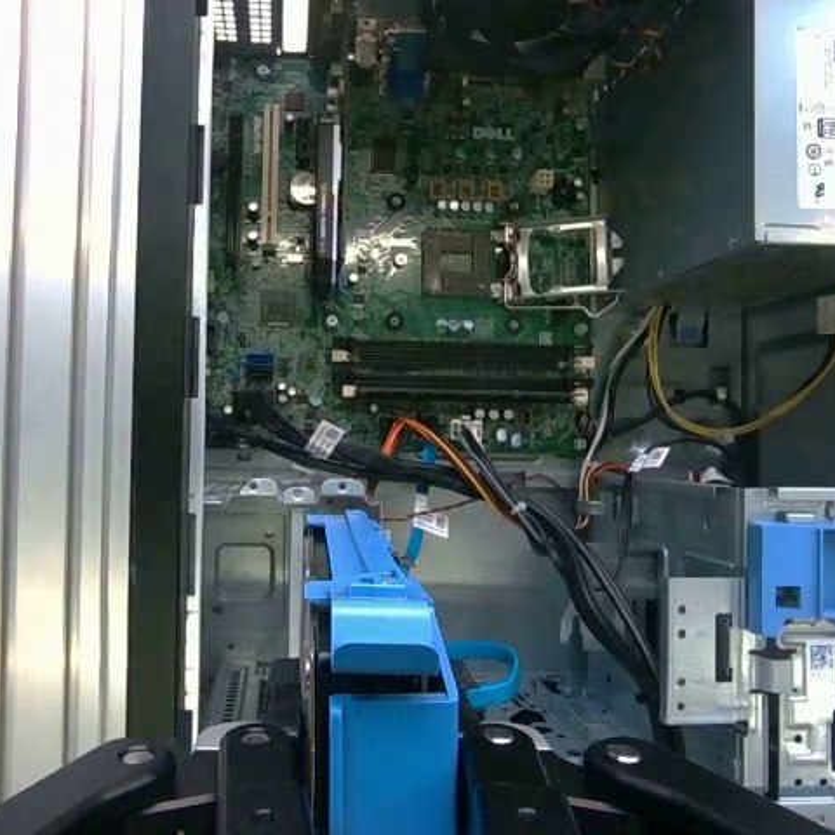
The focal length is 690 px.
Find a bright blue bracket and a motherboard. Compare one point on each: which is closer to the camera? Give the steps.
Bright blue bracket: pixel (813, 569), depth ≈ 27.8 cm
Motherboard: pixel (376, 190), depth ≈ 43.0 cm
Depths: 27.8 < 43.0
Answer: bright blue bracket
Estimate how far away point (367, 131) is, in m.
0.430
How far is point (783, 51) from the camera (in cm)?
29.6
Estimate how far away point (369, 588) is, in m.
0.135
